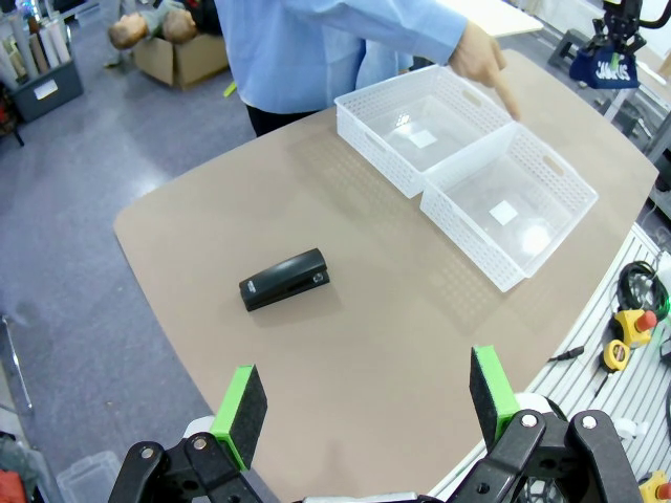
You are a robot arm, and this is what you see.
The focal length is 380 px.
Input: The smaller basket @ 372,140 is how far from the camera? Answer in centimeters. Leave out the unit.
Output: 59.4
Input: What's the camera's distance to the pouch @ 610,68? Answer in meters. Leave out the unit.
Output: 0.556
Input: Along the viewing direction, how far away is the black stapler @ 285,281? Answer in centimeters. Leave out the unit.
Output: 47.5
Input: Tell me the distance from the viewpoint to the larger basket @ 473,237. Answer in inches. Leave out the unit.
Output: 20.8
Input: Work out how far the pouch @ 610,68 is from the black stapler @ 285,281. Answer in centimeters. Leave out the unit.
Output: 74.6
